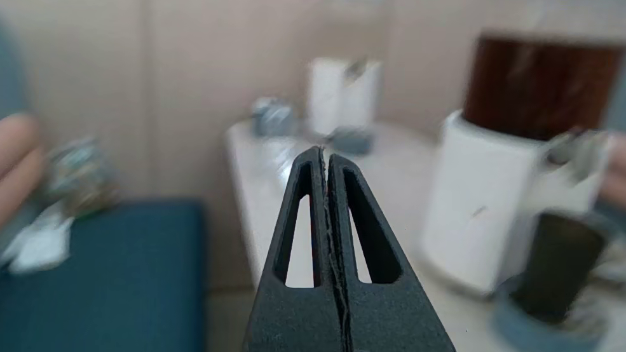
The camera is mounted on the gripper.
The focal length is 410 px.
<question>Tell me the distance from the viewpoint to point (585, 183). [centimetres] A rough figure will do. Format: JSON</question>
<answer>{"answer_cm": 57}</answer>
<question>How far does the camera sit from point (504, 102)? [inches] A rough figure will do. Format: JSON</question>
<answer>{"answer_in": 22}</answer>
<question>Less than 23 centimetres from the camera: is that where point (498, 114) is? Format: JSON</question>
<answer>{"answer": false}</answer>
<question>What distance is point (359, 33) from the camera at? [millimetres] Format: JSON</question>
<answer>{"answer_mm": 1541}</answer>
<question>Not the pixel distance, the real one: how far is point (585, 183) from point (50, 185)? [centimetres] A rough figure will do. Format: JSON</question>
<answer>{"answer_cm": 143}</answer>
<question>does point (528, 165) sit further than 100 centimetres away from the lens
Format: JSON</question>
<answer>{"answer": false}</answer>
